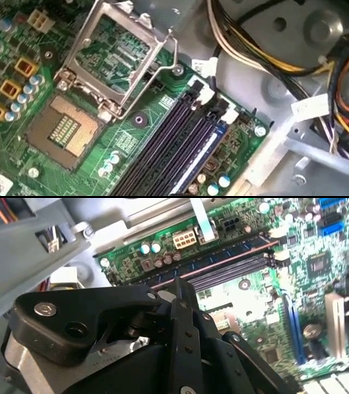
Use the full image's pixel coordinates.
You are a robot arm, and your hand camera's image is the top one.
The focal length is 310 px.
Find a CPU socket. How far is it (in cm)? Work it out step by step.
Position in the image: (64, 129)
Endpoints: (39, 114), (88, 148)
Size in the image = √((88 - 39)² + (148 - 114)²) = 60 px
Real size ≈ 4.0 cm
Depth = focal length · real size / size in the image = 310 · 4.0 / 60 = 20.7 cm
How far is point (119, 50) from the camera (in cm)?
20.8
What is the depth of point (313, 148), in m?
0.183
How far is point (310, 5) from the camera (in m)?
0.219
